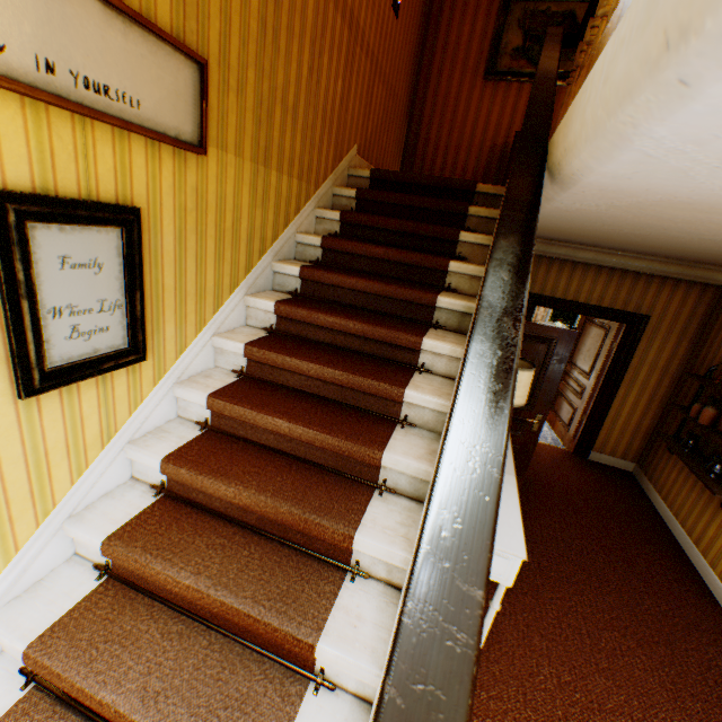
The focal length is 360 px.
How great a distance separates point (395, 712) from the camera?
550 millimetres

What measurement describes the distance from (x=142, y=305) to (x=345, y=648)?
178 cm

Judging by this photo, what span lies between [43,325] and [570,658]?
4.13 metres

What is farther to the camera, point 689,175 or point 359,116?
point 359,116

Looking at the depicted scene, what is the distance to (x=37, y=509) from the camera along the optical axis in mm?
1591

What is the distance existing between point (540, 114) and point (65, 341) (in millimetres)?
2557

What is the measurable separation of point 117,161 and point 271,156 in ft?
3.98

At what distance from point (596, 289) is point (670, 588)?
3.74 m

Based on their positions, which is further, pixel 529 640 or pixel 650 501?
pixel 650 501

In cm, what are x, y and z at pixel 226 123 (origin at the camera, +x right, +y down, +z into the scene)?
(-77, -135, 206)

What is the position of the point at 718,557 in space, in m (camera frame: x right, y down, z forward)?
(3.76, 2.07, 3.80)

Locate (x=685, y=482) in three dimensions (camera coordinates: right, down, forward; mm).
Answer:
(4096, 1531, 4559)

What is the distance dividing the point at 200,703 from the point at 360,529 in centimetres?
84

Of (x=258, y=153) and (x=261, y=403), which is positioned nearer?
(x=261, y=403)

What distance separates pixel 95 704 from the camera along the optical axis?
1.32 metres

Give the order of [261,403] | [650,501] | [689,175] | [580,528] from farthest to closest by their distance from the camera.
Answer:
[650,501], [580,528], [261,403], [689,175]

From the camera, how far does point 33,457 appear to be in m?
1.52

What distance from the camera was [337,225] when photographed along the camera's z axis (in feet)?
10.9

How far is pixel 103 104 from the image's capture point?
1.40 m

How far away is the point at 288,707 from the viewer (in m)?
1.37

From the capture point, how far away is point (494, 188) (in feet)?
11.2

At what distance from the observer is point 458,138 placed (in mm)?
5285

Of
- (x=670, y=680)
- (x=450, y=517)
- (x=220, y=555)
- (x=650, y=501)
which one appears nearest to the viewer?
(x=450, y=517)
